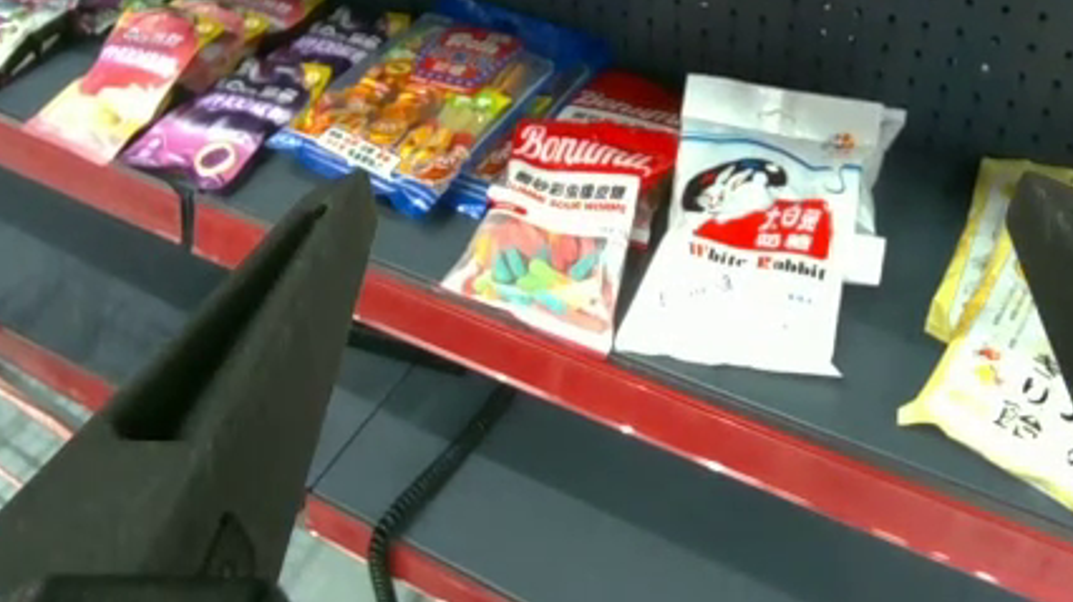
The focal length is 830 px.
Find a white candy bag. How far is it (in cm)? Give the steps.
Location: (736, 303)
Endpoints: (670, 208), (852, 251)
Size in pixels = sqrt((852 - 670)**2 + (251 - 208)**2) = 187 px
Real size ~ 12.1 cm
Distance from the camera = focal length * real size / size in pixels = 830 * 12.1 / 187 = 53.7 cm
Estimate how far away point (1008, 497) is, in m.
0.451
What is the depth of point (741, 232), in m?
0.538
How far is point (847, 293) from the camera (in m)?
0.550
